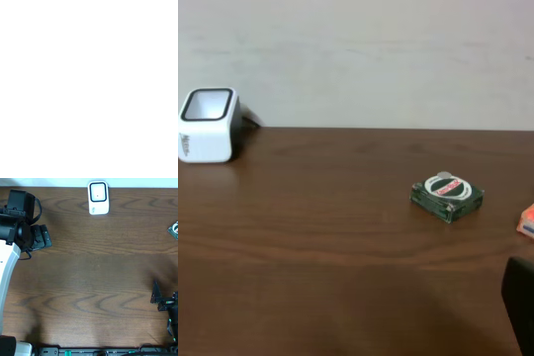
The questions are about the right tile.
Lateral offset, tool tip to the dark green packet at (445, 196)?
Right by 13.4 cm
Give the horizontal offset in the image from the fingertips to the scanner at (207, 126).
Left by 18.9 cm
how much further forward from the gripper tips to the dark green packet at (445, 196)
Around 26.7 cm
